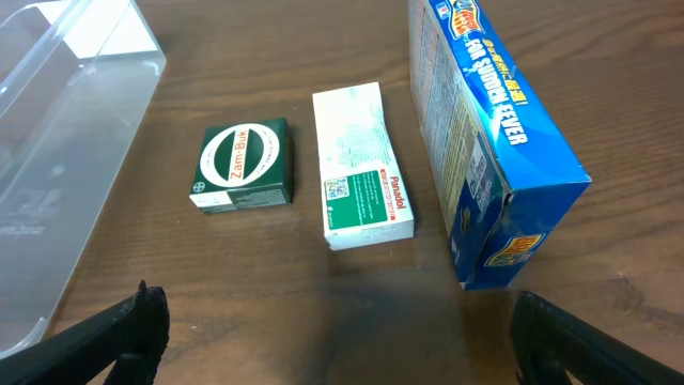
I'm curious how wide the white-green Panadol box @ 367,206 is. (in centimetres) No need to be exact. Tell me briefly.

Something like 5 centimeters.

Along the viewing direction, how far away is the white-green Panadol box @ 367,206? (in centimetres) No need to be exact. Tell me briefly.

It's about 20 centimeters away.

